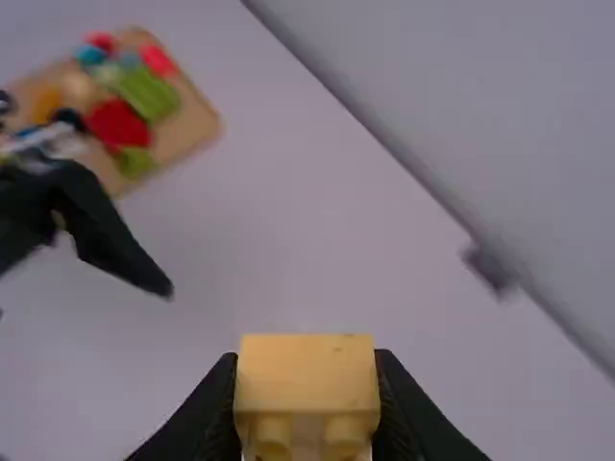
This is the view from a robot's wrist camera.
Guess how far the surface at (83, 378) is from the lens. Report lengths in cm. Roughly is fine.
40

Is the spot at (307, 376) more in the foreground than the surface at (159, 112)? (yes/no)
Yes.

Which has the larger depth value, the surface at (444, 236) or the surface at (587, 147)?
surface at (444, 236)

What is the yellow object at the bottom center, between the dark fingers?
It looks like a yellow toy block.

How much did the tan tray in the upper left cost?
I can't tell the tray's price from a photo.

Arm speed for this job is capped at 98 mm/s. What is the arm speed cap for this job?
The arm speed is capped at 98 mm/s.

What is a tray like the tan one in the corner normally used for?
Holding or carrying small items

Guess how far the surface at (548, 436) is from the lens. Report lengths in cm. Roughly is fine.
36

